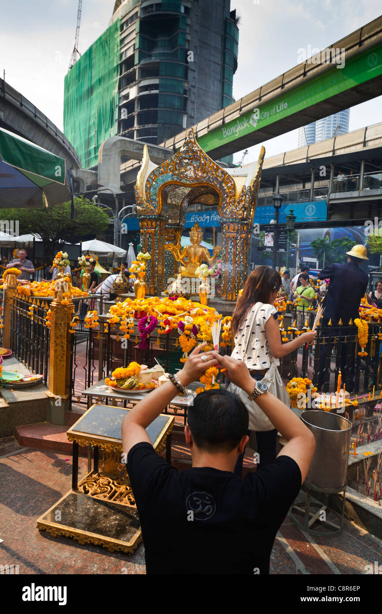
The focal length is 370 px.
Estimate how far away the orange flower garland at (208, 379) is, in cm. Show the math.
Endpoints: (217, 367), (196, 392)
Physical span: about 36.0 cm
Apparent span = sqrt((217 - 196)^2 + (392 - 367)^2) = 33 px
Depth = focal length * physical span / apparent span = 370 * 36.0 / 33 = 403.6 cm
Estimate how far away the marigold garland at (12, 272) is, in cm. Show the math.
Endpoints: (2, 274), (21, 272)
Physical span: about 37.1 cm
Apparent span = sqrt((21 - 2)^2 + (274 - 272)^2) = 19 px
Depth = focal length * physical span / apparent span = 370 * 37.1 / 19 = 722.5 cm
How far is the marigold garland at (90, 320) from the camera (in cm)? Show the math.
Endpoints: (91, 310), (91, 328)
Physical span: about 24.3 cm
Apparent span = 328 - 310 = 18 px
Depth = focal length * physical span / apparent span = 370 * 24.3 / 18 = 499.5 cm
